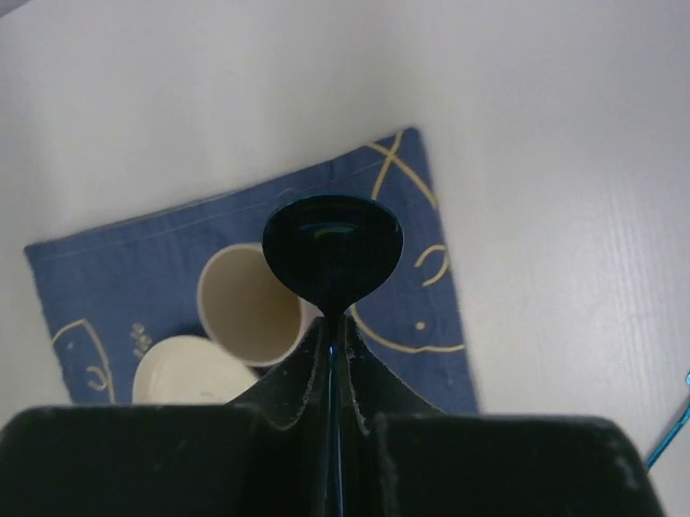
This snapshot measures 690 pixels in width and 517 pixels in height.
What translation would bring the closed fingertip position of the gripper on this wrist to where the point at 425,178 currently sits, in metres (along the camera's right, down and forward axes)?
(0.072, -0.091, 0.207)

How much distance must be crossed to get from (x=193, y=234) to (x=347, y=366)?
0.388 meters

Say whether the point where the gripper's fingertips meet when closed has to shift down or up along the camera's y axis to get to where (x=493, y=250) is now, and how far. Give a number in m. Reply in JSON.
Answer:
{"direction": "up", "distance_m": 0.030}

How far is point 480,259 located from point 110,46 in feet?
1.456

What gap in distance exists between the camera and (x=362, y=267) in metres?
0.132

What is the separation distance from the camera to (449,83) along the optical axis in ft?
1.112

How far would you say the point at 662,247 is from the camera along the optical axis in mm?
308

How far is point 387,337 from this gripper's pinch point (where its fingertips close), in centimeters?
25.4

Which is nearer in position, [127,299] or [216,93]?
[216,93]

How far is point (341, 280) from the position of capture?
135mm

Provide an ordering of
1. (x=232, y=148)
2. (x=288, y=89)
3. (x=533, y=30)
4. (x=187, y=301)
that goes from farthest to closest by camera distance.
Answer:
(x=187, y=301) → (x=232, y=148) → (x=288, y=89) → (x=533, y=30)

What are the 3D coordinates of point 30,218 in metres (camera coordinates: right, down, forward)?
(-0.408, -0.057, 0.542)

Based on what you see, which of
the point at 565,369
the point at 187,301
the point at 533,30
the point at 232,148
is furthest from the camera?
the point at 187,301

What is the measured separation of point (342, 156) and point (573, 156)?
185mm

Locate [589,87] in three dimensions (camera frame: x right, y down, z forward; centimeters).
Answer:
(17.9, -12.8, 30.7)

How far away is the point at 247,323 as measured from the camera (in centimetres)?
33.3

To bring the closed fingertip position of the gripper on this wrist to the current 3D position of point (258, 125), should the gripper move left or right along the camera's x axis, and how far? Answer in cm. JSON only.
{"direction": "left", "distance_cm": 8.0}

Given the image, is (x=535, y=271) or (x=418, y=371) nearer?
(x=535, y=271)

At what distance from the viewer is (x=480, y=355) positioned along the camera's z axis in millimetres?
370

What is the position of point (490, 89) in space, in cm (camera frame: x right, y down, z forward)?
(11.4, -13.5, 32.9)

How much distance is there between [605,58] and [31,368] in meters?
0.762

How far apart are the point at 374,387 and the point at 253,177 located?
0.362 metres

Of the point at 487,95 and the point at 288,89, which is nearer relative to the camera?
the point at 487,95

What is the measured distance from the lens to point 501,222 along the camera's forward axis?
1.128 ft

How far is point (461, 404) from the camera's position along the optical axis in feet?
1.247

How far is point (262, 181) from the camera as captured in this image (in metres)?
0.413

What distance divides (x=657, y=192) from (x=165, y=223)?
17.61 inches
